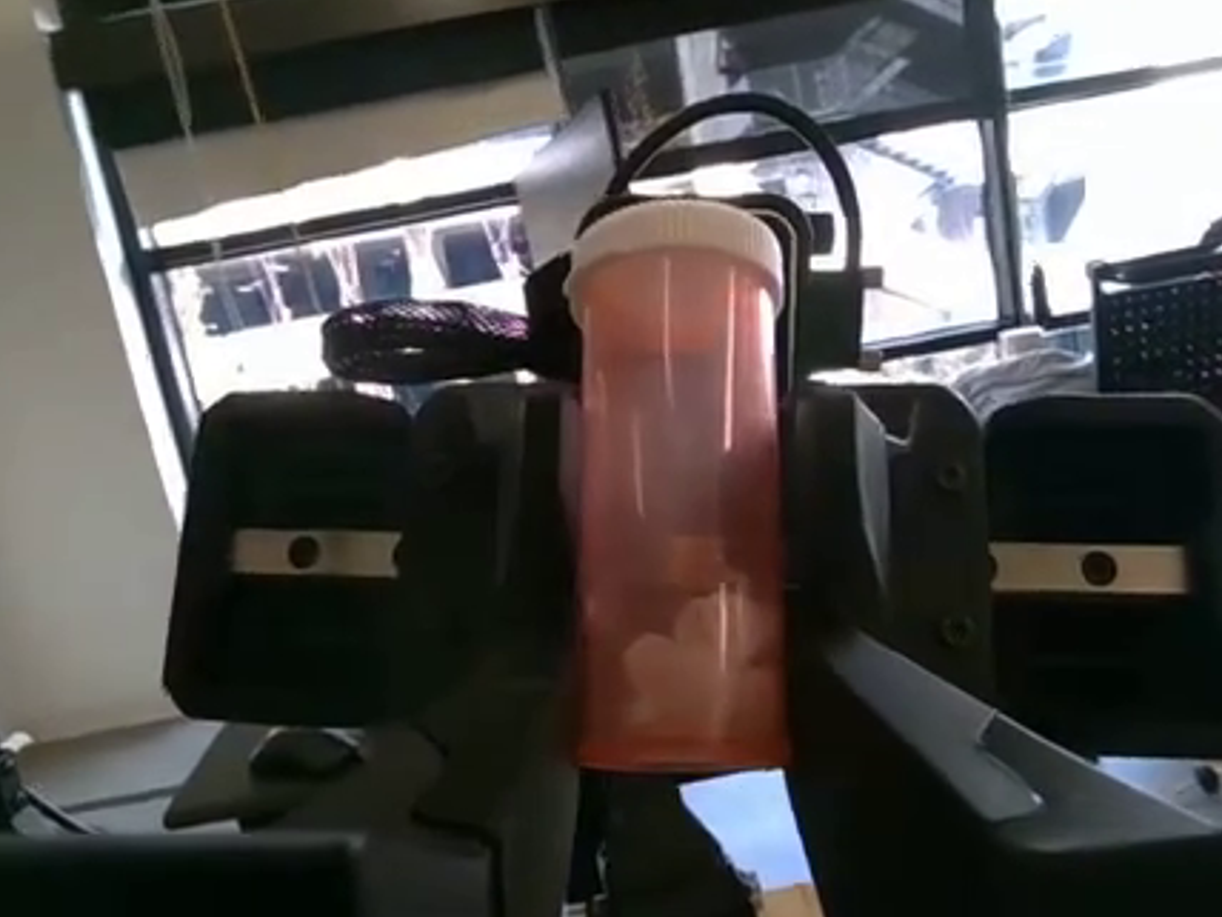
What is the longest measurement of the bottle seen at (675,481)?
approx. 61 millimetres

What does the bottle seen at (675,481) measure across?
approx. 22 millimetres

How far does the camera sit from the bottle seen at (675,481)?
approx. 100 millimetres

